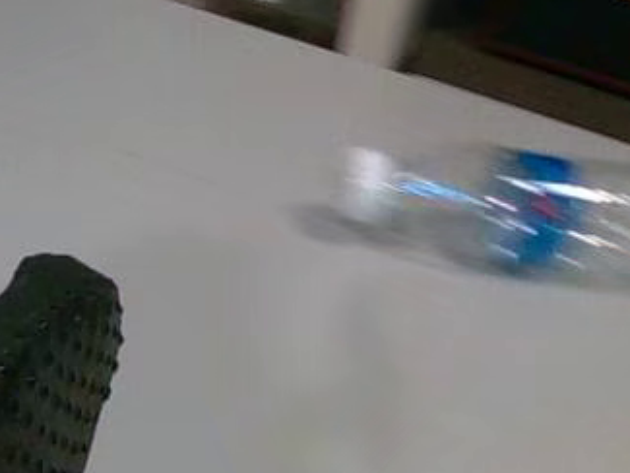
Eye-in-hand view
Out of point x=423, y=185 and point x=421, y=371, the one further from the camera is point x=423, y=185.
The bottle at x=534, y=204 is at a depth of 32.6 cm.
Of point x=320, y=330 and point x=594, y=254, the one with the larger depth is point x=594, y=254.
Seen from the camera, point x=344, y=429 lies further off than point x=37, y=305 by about 15.9 cm.
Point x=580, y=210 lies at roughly 32.9 cm from the camera.
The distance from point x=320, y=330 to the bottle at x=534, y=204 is 11.2 cm.
